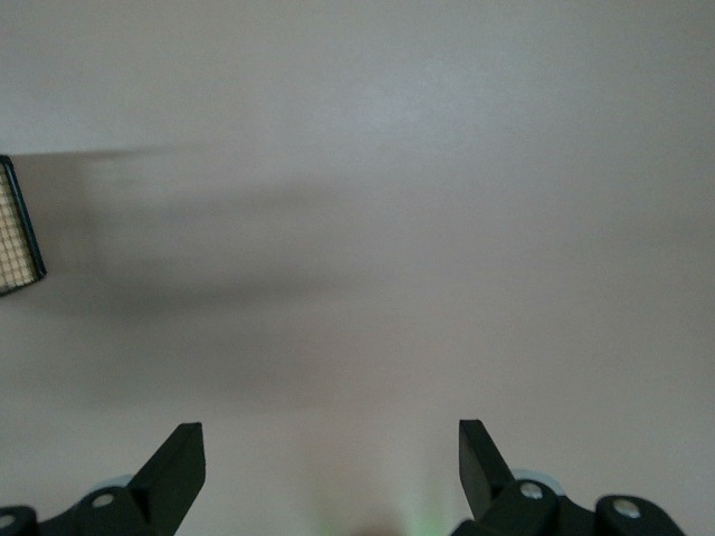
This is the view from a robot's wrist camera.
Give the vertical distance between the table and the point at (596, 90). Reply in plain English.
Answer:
Its height is 0.0 cm.
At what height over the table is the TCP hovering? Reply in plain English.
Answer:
The tips are 41.6 cm up.
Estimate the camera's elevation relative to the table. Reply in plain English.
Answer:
The camera is at 55.7 cm.
